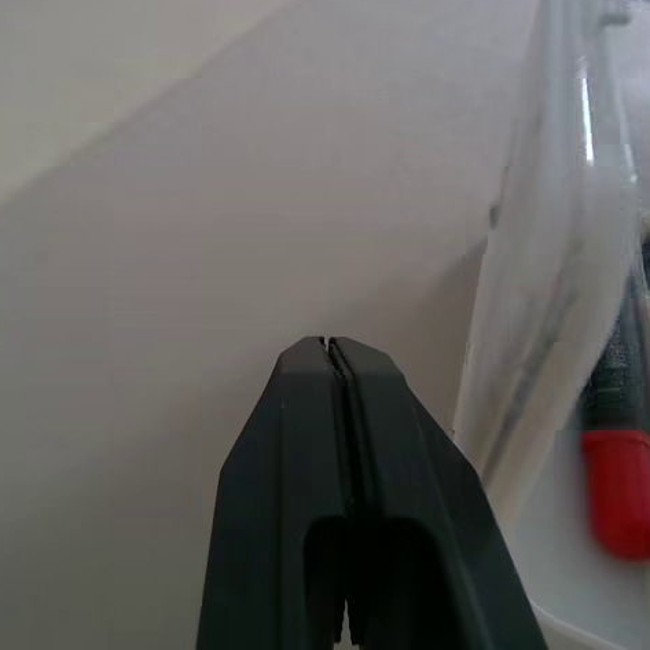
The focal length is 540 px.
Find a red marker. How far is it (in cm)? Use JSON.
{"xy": [621, 451], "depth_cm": 13.4}
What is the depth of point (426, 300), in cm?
16.7
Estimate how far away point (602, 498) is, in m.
0.130
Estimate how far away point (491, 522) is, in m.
0.061
